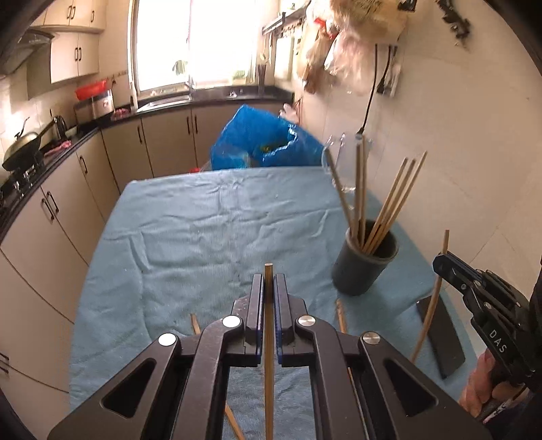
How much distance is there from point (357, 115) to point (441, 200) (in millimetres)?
475

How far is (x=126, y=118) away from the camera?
106.0cm

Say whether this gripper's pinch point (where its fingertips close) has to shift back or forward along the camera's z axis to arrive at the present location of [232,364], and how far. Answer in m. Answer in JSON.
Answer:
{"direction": "back", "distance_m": 0.064}

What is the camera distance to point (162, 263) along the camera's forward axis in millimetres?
330

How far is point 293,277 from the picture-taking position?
335 millimetres

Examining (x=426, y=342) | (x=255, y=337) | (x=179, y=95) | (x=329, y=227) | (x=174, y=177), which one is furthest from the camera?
(x=179, y=95)

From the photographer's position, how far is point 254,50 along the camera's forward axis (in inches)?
53.57

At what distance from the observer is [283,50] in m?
1.153

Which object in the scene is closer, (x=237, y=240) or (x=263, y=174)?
(x=237, y=240)

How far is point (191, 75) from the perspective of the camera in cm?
134.8

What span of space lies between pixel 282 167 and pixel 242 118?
29.9cm

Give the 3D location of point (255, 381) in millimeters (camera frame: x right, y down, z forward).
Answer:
(-17, 196, 208)

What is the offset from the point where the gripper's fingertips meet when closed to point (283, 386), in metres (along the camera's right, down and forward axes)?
(0.018, 0.167, 0.075)

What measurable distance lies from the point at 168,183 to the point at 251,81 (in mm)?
1627

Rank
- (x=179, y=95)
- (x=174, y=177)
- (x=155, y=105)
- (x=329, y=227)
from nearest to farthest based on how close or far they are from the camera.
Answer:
1. (x=329, y=227)
2. (x=174, y=177)
3. (x=155, y=105)
4. (x=179, y=95)

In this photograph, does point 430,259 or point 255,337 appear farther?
point 430,259

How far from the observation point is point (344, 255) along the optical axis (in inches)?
11.30

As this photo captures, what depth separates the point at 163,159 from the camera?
136.3cm

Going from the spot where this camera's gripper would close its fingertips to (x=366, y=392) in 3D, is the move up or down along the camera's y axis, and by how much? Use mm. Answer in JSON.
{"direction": "down", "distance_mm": 21}

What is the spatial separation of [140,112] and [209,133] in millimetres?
554

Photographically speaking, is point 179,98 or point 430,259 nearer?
point 430,259

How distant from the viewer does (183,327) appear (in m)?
0.253

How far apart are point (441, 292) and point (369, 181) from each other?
504mm

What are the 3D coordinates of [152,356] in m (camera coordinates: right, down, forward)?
(-0.041, 0.045, 0.054)

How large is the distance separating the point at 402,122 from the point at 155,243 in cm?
72.8

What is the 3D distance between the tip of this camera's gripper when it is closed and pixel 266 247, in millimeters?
246

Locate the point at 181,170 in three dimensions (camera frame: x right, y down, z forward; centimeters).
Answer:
(-67.8, -43.4, 146.5)
